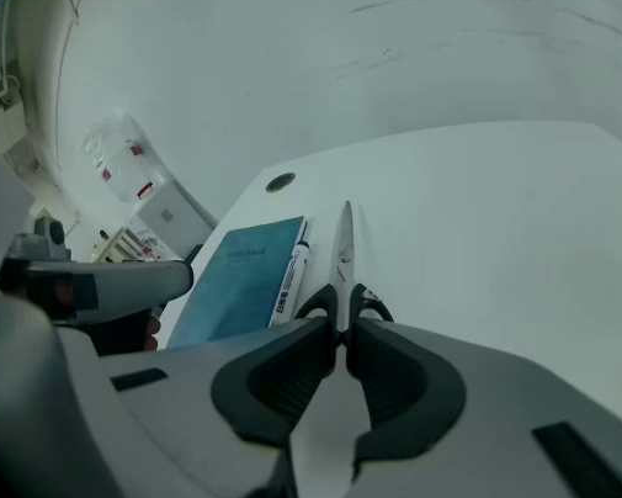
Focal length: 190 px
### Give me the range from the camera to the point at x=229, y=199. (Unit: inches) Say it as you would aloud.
Thirty-seven inches.

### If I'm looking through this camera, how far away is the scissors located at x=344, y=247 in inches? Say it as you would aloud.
Six inches.

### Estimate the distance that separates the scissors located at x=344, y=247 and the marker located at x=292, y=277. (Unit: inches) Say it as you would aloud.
Two inches.

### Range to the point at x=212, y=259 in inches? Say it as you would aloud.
Eleven inches.

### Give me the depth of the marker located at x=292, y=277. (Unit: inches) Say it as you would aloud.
Seven inches.

